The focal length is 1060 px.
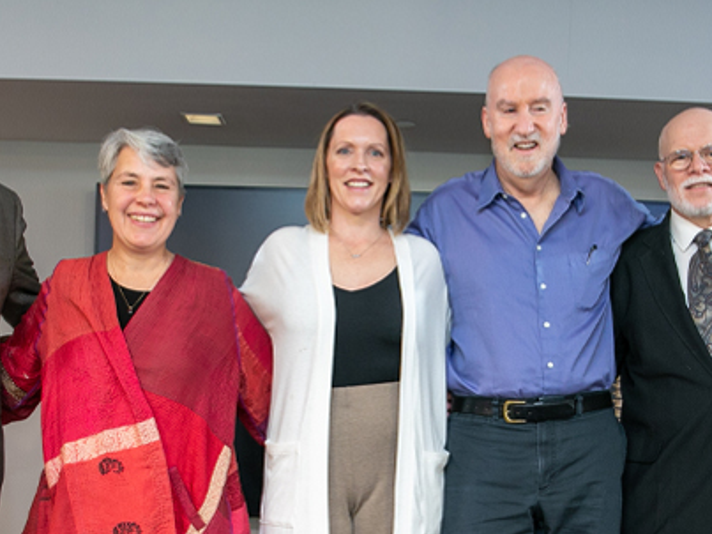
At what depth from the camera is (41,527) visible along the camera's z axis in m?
2.14

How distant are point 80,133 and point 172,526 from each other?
7.77ft

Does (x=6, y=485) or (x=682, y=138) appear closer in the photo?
(x=682, y=138)

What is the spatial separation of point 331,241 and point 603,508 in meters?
0.83

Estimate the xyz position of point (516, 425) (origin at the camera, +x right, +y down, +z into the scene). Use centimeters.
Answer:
(34, 34, 227)

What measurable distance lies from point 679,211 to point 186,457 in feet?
4.15

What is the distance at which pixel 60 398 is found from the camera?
7.03ft

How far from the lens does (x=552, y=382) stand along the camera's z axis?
2.30 m

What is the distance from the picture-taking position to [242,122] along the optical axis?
3.91m

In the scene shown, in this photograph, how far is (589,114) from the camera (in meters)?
3.68

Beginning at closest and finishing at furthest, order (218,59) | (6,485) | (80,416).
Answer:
(80,416), (218,59), (6,485)

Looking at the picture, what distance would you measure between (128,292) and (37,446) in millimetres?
2265

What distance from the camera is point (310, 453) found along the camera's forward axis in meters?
2.18

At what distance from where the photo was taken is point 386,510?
2.22 metres

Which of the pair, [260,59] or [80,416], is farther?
[260,59]

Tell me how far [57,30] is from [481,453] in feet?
6.58

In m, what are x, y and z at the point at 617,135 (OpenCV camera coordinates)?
(0.99, -0.50, 3.99)

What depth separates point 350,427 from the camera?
2216mm

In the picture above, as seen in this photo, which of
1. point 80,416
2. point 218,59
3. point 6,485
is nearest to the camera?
point 80,416

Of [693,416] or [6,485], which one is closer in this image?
[693,416]

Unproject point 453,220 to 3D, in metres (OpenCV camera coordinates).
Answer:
(0.23, -0.11, 2.48)

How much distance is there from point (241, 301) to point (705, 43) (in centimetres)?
202

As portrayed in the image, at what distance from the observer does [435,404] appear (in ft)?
7.42
